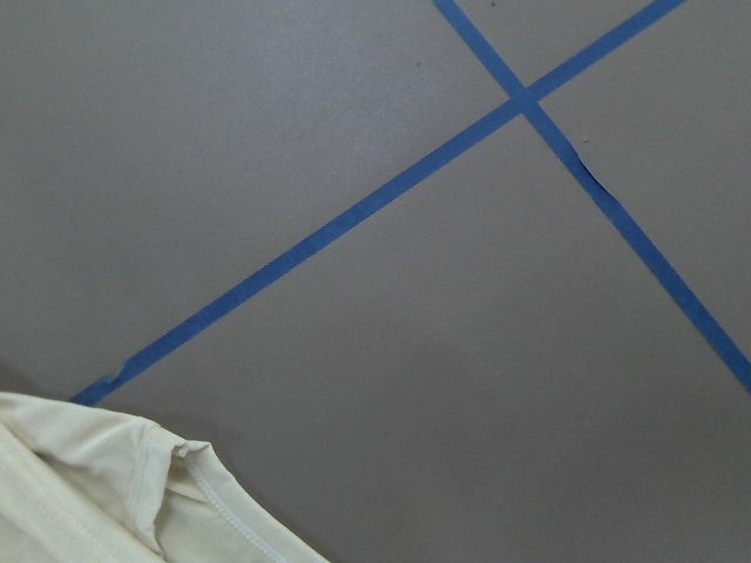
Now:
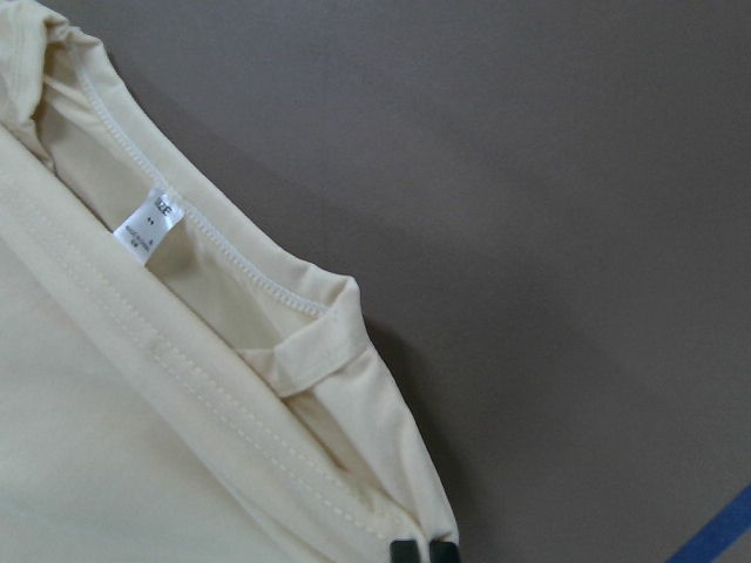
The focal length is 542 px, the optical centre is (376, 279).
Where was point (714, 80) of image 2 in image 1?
out of view
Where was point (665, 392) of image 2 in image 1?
out of view
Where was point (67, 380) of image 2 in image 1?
out of view
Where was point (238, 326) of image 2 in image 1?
out of view
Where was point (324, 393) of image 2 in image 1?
out of view
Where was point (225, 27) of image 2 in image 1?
[368, 534]
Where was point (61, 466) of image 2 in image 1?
out of view
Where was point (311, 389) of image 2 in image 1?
out of view
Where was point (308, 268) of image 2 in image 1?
out of view
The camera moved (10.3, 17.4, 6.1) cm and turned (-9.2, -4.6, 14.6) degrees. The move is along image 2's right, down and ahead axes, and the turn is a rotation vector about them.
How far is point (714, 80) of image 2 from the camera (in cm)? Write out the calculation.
In image 1: out of view, so can't triangulate
Estimated depth ≈ 18.2 cm
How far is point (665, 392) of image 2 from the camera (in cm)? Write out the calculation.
In image 1: out of view, so can't triangulate
Estimated depth ≈ 18.6 cm
